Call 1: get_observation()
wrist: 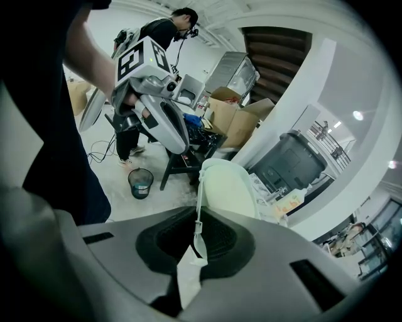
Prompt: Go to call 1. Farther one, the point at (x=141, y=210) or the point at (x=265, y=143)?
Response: point at (x=265, y=143)

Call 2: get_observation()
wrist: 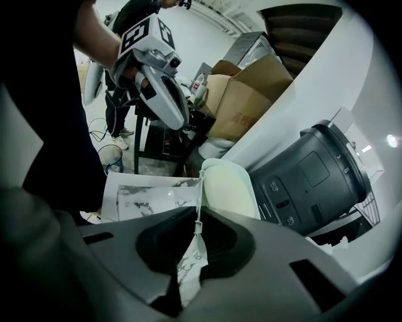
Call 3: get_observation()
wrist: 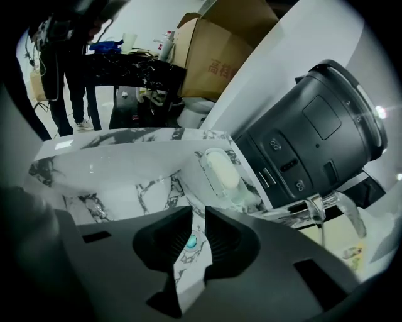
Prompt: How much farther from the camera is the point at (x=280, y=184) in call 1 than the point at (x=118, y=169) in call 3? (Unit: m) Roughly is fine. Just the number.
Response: 0.64

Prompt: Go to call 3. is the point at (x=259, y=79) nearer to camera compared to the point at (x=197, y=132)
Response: No

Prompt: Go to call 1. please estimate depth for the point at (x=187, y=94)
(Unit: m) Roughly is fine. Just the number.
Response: 2.60

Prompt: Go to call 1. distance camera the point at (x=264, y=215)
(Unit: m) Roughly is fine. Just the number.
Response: 0.56

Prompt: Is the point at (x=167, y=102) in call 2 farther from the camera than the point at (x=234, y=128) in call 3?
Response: No

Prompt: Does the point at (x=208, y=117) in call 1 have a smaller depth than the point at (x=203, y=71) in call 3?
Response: No

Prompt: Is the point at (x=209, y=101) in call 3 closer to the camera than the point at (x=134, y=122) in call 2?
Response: Yes

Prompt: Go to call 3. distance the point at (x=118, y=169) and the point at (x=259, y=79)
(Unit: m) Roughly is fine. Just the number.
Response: 0.68

